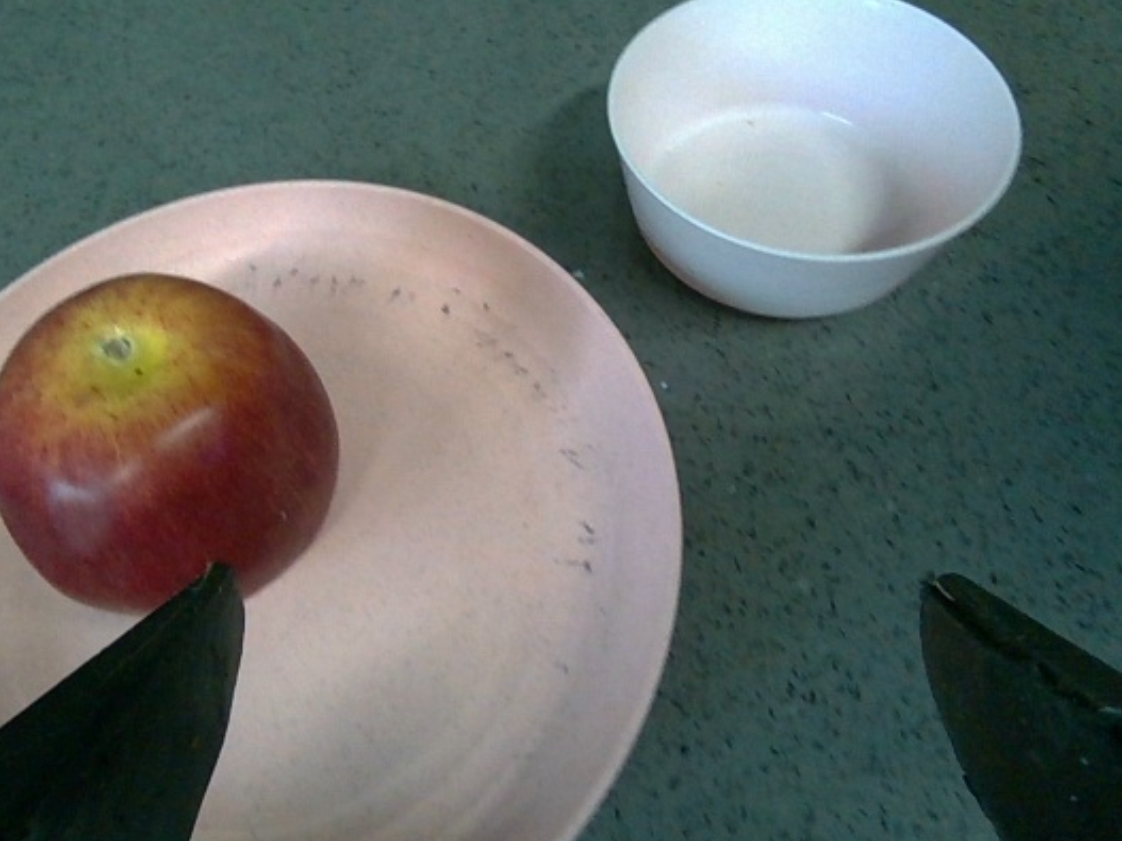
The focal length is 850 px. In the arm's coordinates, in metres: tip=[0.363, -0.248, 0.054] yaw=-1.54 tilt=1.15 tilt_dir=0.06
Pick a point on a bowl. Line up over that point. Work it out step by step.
Bowl: at (814, 133)
Spot straight below the gripper: (561, 784)
Offset right in the picture: about 0.097 m
Offset up in the picture: about 0.217 m
Picture right, in the arm's axes = (cos(yaw), sin(yaw)) = (cos(-1.54), sin(-1.54)) = (0.031, -1.000)
Picture up, in the arm's axes = (-sin(yaw), cos(yaw)) = (1.000, 0.031)
Move = offset right * picture right + offset up * picture up = 0.097 * (0.031, -1.000) + 0.217 * (1.000, 0.031) = (0.220, -0.090) m
New position = tip + move = (0.363, -0.248) + (0.220, -0.090) = (0.583, -0.338) m
Length of the move = sqrt(0.220^2 + (-0.090)^2) = 0.238 m
Already lined up (within 0.02 m)? 0.238 >= 0.02, so no
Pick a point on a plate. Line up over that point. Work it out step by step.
Plate: at (450, 673)
Spot straight below the gripper: (561, 784)
Offset right in the picture: about -0.026 m
Offset up in the picture: about 0.031 m
Picture right, in the arm's axes = (cos(yaw), sin(yaw)) = (cos(-1.54), sin(-1.54)) = (0.031, -1.000)
Picture up, in the arm's axes = (-sin(yaw), cos(yaw)) = (1.000, 0.031)
Move = offset right * picture right + offset up * picture up = -0.026 * (0.031, -1.000) + 0.031 * (1.000, 0.031) = (0.030, 0.027) m
New position = tip + move = (0.363, -0.248) + (0.030, 0.027) = (0.393, -0.221) m
Length of the move = sqrt(0.030^2 + 0.027^2) = 0.040 m
Already lined up (within 0.02 m)? 0.040 >= 0.02, so no
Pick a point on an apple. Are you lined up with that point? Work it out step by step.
Apple: at (162, 435)
Spot straight below the gripper: (561, 784)
Offset right in the picture: about -0.079 m
Offset up in the picture: about 0.055 m
Picture right, in the arm's axes = (cos(yaw), sin(yaw)) = (cos(-1.54), sin(-1.54)) = (0.031, -1.000)
Picture up, in the arm's axes = (-sin(yaw), cos(yaw)) = (1.000, 0.031)
Move = offset right * picture right + offset up * picture up = -0.079 * (0.031, -1.000) + 0.055 * (1.000, 0.031) = (0.053, 0.081) m
New position = tip + move = (0.363, -0.248) + (0.053, 0.081) = (0.416, -0.167) m
Length of the move = sqrt(0.053^2 + 0.081^2) = 0.097 m
Lined up (within 0.02 m)? 0.097 >= 0.02, so no
